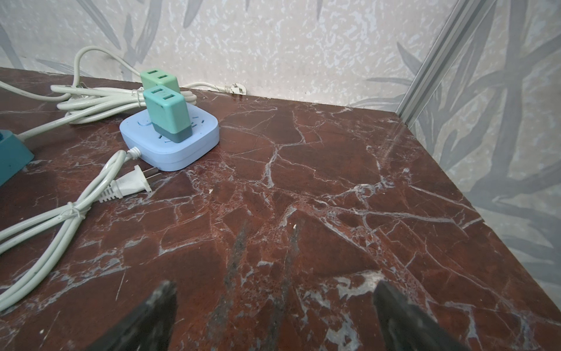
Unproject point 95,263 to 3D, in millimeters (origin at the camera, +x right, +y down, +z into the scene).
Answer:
(-148, 68, 165)

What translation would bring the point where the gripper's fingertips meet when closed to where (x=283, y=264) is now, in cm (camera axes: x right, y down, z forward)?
(1.1, 2.5, 8.9)

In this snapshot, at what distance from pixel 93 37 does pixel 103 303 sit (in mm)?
447

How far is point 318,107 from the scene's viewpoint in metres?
0.402

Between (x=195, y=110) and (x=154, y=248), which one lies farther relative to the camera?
(x=195, y=110)

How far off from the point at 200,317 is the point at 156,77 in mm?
238

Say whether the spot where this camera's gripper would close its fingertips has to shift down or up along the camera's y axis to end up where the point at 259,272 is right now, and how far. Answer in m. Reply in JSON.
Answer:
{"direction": "down", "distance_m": 0.029}

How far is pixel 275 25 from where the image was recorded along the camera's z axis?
358 mm

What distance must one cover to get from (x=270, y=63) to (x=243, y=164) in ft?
0.795

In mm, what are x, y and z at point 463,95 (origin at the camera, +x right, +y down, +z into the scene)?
(330, -132, 342)

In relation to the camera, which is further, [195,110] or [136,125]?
[195,110]

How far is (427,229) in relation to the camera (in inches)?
9.06

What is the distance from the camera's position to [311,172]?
0.887 ft

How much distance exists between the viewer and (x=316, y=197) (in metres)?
0.241

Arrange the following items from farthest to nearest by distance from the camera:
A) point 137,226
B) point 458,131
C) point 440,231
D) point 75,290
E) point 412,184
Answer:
point 458,131, point 412,184, point 440,231, point 137,226, point 75,290

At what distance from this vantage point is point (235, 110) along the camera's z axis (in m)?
0.355

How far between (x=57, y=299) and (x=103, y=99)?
238mm

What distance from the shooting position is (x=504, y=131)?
0.284 metres

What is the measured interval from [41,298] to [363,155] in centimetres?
37.3

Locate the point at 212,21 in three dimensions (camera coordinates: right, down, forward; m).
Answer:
(-0.108, -0.259, 0.354)

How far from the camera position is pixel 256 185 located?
9.53 inches

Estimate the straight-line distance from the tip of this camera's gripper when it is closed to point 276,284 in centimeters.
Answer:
8.5

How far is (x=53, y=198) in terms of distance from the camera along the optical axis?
0.198 m

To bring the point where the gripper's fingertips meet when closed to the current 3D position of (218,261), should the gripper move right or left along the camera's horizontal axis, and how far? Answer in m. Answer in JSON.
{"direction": "left", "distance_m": 0.047}

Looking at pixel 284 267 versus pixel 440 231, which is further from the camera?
pixel 440 231

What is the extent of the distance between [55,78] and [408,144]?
642mm

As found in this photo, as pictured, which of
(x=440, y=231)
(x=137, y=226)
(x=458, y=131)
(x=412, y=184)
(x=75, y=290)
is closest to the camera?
(x=75, y=290)
